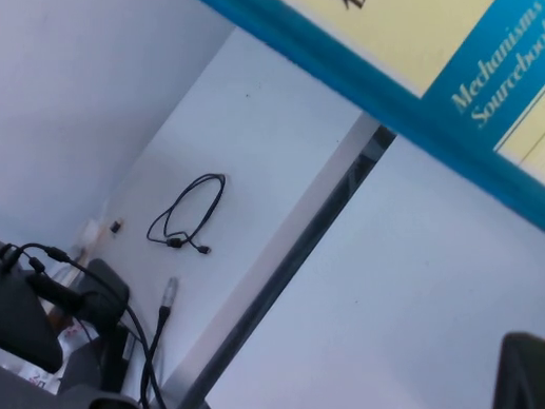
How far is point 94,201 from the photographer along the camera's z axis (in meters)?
1.225

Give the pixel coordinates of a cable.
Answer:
(188, 212)

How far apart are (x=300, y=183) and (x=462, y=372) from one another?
13.64 inches

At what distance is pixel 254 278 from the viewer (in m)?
0.762

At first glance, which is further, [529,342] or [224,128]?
[224,128]

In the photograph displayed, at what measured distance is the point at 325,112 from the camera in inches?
32.25

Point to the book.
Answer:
[452,38]

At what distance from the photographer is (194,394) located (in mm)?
760

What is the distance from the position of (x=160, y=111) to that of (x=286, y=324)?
0.683 m

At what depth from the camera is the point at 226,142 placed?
980mm

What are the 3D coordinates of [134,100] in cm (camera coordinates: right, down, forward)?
(-25.4, -19.1, 119.1)

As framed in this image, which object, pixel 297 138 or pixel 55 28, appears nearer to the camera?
pixel 297 138

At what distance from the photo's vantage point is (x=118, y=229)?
1.089m

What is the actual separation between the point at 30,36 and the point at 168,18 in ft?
0.781

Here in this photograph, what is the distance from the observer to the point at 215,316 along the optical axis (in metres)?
0.753

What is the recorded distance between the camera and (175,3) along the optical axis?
1.161m

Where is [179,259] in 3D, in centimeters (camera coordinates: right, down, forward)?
(-12.8, 7.6, 88.5)

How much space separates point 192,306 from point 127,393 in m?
0.135

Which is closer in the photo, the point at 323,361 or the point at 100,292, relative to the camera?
the point at 323,361
